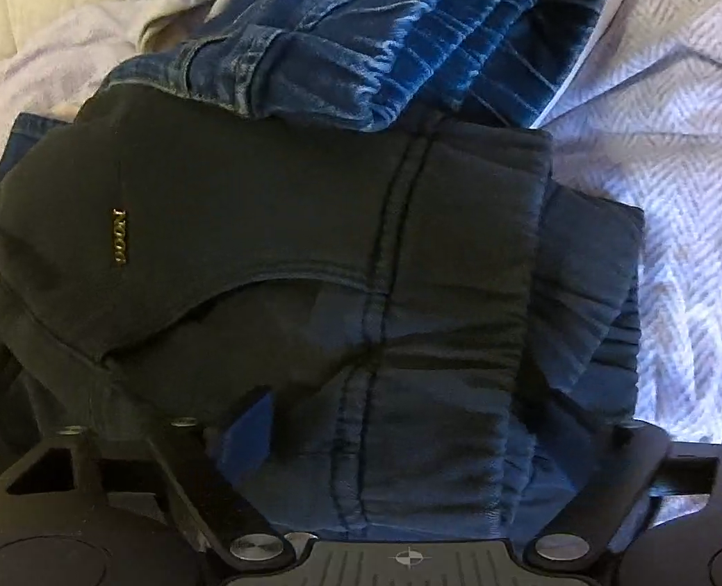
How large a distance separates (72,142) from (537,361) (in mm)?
218

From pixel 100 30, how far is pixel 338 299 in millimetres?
396

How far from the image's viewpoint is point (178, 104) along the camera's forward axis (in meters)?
0.178

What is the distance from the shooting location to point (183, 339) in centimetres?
16.9

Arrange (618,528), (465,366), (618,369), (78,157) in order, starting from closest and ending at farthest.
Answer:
(618,528) → (465,366) → (618,369) → (78,157)

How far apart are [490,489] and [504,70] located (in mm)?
161

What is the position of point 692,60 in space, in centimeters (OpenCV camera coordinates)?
(14.0, -10.0, 17.1)

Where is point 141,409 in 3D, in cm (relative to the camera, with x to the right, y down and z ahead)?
(-7.0, 3.7, 15.2)

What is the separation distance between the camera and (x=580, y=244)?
15.3 centimetres

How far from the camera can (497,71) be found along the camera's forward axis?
19.1cm

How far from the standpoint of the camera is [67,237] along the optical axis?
197mm

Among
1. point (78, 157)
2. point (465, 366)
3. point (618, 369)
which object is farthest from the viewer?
point (78, 157)

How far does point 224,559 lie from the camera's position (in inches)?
2.26

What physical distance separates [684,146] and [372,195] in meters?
0.136

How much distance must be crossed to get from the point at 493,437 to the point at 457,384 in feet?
0.056

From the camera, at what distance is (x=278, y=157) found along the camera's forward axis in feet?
0.532

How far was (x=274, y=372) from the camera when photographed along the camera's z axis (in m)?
0.152

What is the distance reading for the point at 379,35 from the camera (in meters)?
0.138

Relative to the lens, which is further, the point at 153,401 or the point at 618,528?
the point at 153,401

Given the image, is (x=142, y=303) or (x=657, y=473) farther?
(x=142, y=303)

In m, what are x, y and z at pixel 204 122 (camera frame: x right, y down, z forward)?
(-0.057, -0.061, 0.173)
